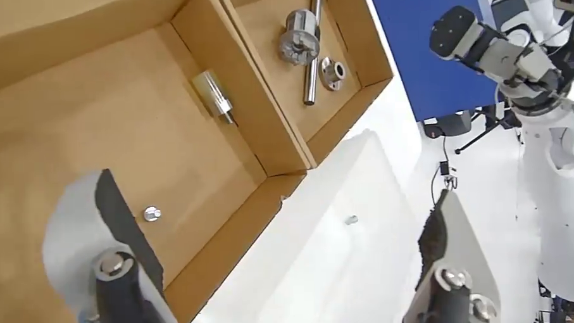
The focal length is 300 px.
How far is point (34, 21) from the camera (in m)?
0.17
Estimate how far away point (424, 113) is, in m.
1.07
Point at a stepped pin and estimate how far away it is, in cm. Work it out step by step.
Position in the image: (215, 95)
Edge pixels: (199, 73), (229, 124)
Apparent size = sqrt((229 - 199)**2 + (124 - 73)**2) = 59 px
Actual size ~ 6.0 cm
Depth = focal length * actual size / apparent size = 300 * 6.0 / 59 = 30.5 cm
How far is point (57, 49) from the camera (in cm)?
21.3
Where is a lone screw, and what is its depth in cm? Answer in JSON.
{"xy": [352, 220], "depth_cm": 50.3}
